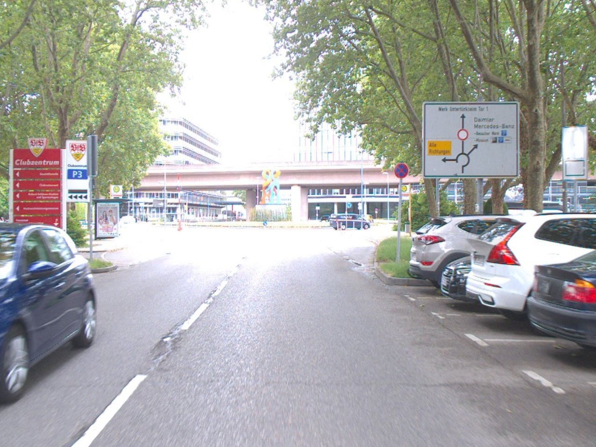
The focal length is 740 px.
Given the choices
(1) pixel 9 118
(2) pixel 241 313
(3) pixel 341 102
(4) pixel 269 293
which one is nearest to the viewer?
(2) pixel 241 313

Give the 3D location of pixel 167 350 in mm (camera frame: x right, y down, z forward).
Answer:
(-1531, 1415, 8712)

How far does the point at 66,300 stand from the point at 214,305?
18.1ft

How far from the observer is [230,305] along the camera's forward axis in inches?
520

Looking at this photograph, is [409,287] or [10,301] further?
[409,287]

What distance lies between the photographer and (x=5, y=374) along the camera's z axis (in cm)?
631

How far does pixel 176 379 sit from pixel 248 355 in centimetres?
145

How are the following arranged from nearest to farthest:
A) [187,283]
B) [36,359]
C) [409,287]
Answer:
[36,359], [409,287], [187,283]

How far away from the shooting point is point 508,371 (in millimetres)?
7570

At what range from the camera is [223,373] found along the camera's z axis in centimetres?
741

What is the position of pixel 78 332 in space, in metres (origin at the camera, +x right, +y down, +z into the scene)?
(-2.41, 1.14, 8.16)

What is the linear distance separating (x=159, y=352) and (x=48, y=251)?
1.69m

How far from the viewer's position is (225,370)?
7.47 meters

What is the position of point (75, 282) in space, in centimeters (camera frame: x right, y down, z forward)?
(-244, 61, 814)

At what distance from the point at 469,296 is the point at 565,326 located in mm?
3441

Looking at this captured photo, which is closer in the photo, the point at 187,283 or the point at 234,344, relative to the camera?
the point at 234,344

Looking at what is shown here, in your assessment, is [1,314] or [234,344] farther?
[234,344]

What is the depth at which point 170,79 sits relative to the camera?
36.4 m

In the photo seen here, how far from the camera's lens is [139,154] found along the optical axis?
65530mm

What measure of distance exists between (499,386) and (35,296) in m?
4.34

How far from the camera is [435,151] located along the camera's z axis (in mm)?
19484

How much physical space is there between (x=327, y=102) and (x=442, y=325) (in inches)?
999

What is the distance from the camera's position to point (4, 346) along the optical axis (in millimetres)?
6264
